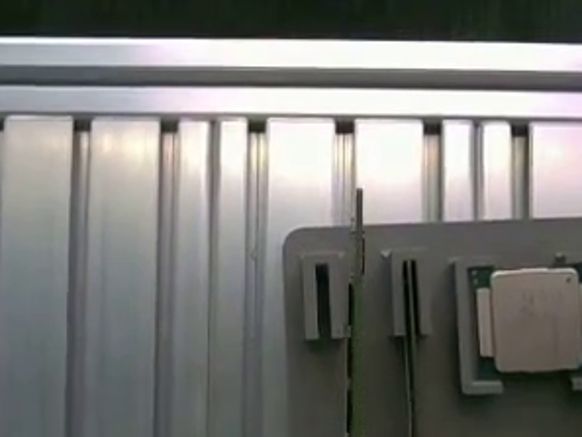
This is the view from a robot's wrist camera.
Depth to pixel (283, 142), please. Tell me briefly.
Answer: The camera is 35.6 centimetres from pixel (283, 142).
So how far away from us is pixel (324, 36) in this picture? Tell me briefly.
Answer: About 124.9 centimetres from the camera.
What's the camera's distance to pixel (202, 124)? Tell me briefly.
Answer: I'd estimate 35.9 centimetres.
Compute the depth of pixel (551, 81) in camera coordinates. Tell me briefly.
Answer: It's roughly 36.0 centimetres from the lens.
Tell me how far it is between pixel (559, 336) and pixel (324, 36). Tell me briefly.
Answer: 99.1 centimetres
